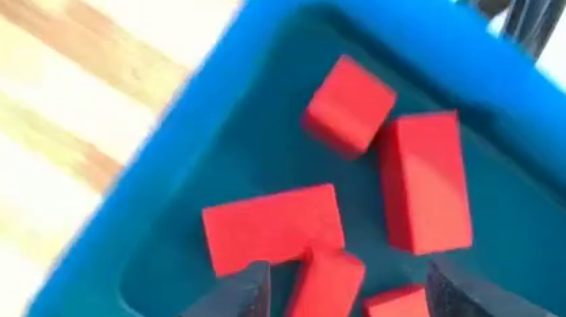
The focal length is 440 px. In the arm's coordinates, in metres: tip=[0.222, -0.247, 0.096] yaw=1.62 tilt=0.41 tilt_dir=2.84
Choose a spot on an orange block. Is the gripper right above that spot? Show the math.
Orange block: pixel (265, 228)
Going straight down, the gripper lands at: (305, 247)
Offset right in the image: about -0.018 m
Offset up in the image: about 0.009 m
Image right, in the arm's axes = (cos(yaw), sin(yaw)) = (cos(1.62), sin(1.62)) = (-0.049, 0.999)
Image up, in the arm's axes = (-sin(yaw), cos(yaw)) = (-0.999, -0.049)
Move = offset right * image right + offset up * image up = -0.018 * (-0.049, 0.999) + 0.009 * (-0.999, -0.049) = (-0.008, -0.018) m
Goal = tip + move = (0.222, -0.247) + (-0.008, -0.018) = (0.214, -0.265) m
Distance to move = sqrt((-0.008)^2 + (-0.018)^2) = 0.01970 m
Lined up (within 0.02 m)? 0.01970 < 0.02, so yes
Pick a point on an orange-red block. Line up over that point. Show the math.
Orange-red block: pixel (334, 270)
Going straight down, the gripper lands at: (305, 247)
Offset right in the image: about 0.013 m
Offset up in the image: about -0.010 m
Image right, in the arm's axes = (cos(yaw), sin(yaw)) = (cos(1.62), sin(1.62)) = (-0.049, 0.999)
Image up, in the arm's axes = (-sin(yaw), cos(yaw)) = (-0.999, -0.049)
Move = offset right * image right + offset up * image up = 0.013 * (-0.049, 0.999) + (-0.010) * (-0.999, -0.049) = (0.009, 0.013) m
Goal = tip + move = (0.222, -0.247) + (0.009, 0.013) = (0.231, -0.234) m
Distance to move = sqrt(0.009^2 + 0.013^2) = 0.016 m
Lined up before the move (within 0.02 m)? 0.016 < 0.02, so yes
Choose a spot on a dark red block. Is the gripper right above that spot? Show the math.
Dark red block: pixel (349, 107)
Going straight down, the gripper lands at: (305, 247)
Offset right in the image: about 0.018 m
Offset up in the image: about 0.062 m
Image right, in the arm's axes = (cos(yaw), sin(yaw)) = (cos(1.62), sin(1.62)) = (-0.049, 0.999)
Image up, in the arm's axes = (-sin(yaw), cos(yaw)) = (-0.999, -0.049)
Move = offset right * image right + offset up * image up = 0.018 * (-0.049, 0.999) + 0.062 * (-0.999, -0.049) = (-0.063, 0.015) m
Goal = tip + move = (0.222, -0.247) + (-0.063, 0.015) = (0.159, -0.232) m
Distance to move = sqrt((-0.063)^2 + 0.015^2) = 0.065 m
Lined up (within 0.02 m)? 0.065 >= 0.02, so no
